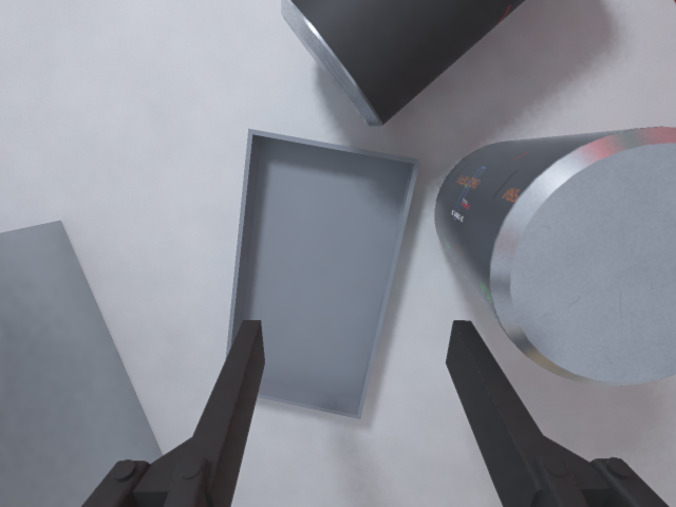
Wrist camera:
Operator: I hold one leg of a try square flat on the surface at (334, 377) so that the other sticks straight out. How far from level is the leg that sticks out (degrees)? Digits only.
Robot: 90
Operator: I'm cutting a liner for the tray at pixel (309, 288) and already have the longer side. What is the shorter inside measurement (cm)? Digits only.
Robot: 8.4
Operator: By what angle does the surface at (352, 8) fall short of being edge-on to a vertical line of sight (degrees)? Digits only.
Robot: 86
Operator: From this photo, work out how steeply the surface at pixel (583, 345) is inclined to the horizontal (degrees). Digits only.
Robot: 0
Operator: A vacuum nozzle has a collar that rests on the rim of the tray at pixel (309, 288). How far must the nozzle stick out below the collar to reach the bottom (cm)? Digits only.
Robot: 1.6
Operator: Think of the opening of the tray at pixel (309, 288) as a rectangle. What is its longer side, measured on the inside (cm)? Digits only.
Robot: 15.3
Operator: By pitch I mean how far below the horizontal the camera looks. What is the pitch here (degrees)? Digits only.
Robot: 74
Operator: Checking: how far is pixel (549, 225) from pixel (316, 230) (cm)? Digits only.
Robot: 13.6
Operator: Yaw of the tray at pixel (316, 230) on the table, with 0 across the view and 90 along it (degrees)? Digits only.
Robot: 80
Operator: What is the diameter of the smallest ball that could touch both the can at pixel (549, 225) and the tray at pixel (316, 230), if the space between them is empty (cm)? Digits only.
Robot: 1.5
